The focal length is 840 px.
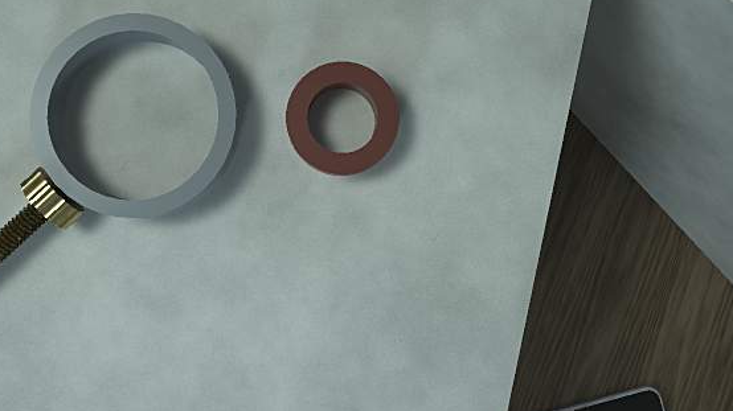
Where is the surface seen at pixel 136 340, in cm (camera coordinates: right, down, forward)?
(-10.7, 6.3, 38.7)

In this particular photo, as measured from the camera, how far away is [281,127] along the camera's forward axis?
1.287 feet

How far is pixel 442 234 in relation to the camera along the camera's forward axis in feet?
1.301

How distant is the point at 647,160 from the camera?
0.654 m

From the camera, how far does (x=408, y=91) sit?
1.300ft

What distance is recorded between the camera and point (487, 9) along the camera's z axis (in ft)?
1.308

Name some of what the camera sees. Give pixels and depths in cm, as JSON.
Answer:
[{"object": "bolt", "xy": [5, 241], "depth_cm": 36.5}]

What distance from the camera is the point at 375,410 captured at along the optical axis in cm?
39.4

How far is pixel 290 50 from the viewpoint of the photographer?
393mm

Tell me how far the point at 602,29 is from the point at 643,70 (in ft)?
0.121

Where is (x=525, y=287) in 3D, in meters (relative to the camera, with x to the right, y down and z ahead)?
(0.075, 0.038, 0.399)

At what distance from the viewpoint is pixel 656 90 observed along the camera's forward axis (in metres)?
0.547
